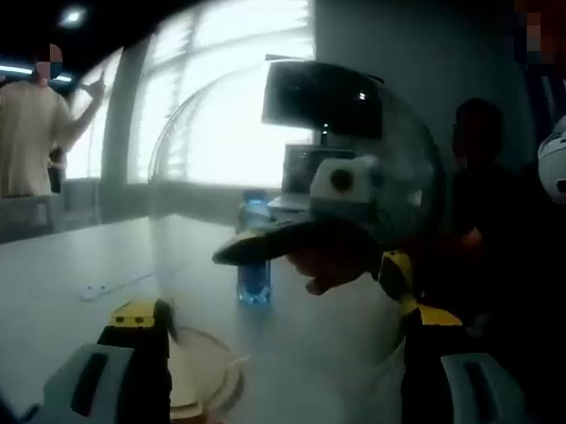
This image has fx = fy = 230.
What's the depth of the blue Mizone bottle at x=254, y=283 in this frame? 0.397m
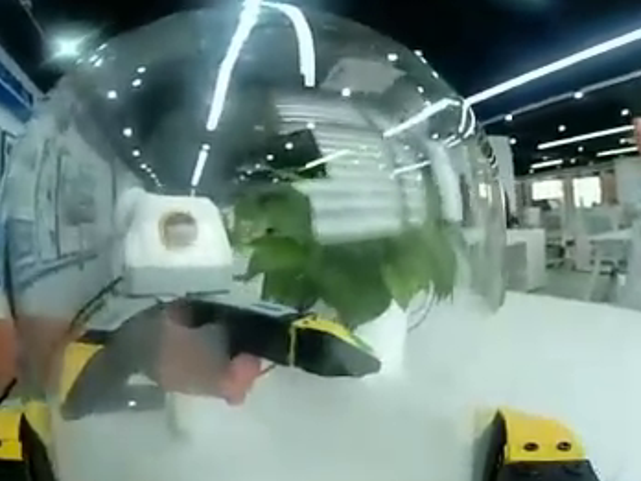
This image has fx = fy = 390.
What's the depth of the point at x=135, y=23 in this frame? 2.567m
